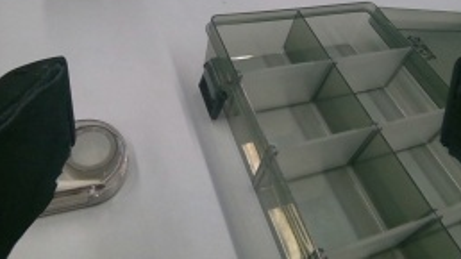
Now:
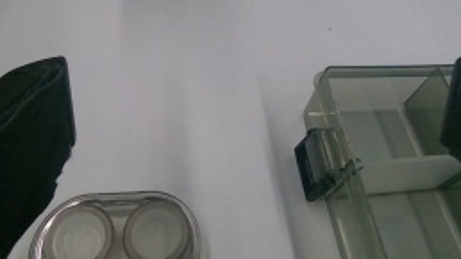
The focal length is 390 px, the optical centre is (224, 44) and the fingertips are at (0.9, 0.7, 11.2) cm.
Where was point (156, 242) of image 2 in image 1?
[90, 154]
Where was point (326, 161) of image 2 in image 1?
[218, 81]
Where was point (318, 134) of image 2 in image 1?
[211, 64]
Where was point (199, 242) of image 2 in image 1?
[127, 156]
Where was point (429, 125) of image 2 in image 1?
[302, 57]
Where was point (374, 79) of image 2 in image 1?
[253, 24]
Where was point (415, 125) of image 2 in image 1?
[292, 59]
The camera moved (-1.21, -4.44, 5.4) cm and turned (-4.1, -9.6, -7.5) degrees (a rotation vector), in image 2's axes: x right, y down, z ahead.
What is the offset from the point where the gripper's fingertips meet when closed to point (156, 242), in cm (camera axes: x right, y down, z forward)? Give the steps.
Same point in image 1: (90, 154)
Lens distortion: small
Corrected for the turn = (90, 154) rotated by (4.1, 9.6, 7.5) degrees = (151, 107)
Shift in y = 107 − 242 = -135 px
Pixels from centre = 107 − 44 = 63 px
Depth = (focal length × move down − pixels from centre × move ahead) ÷ shift = (390 × (-4.44) − 63 × 5.4) ÷ (-135) = (-1731.6 − 340.2) ÷ (-135) = -2071.8 ÷ (-135) = 15.3 cm
Right of the camera = (x − centre x) × depth ÷ focal length = (156 − 224) × 15.3 ÷ 390 = -2.7 cm
Down from the camera = (y − centre y) × depth ÷ focal length = (242 − 44) × 15.3 ÷ 390 = 7.8 cm
Offset = (right, down, depth) − fingertips = (-2.7, 7.8, 15.3) − (0.9, 0.7, 11.2) = (-3.6, 7.1, 4.1) cm
Would closing now pinch that exact spot? no
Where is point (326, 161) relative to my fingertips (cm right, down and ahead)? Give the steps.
Same point in image 1: (218, 81)
Lens distortion: small
Corrected for the turn = (218, 81) rotated by (4.1, 9.6, 7.5) degrees = (281, 56)
Shift in y = 56 − 161 = -105 px
Pixels from centre = 56 − 44 = 12 px
Depth = (focal length × move down − pixels from centre × move ahead) ÷ shift = (390 × (-4.44) − 12 × 5.4) ÷ (-105) = (-1731.6 − 64.8) ÷ (-105) = -1796.4 ÷ (-105) = 17.1 cm
Right of the camera = (x − centre x) × depth ÷ focal length = (326 − 224) × 17.1 ÷ 390 = 4.5 cm
Down from the camera = (y − centre y) × depth ÷ focal length = (161 − 44) × 17.1 ÷ 390 = 5.1 cm
Offset = (right, down, depth) − fingertips = (4.5, 5.1, 17.1) − (0.9, 0.7, 11.2) = (3.6, 4.4, 5.9) cm
Would closing now pinch that exact spot? no
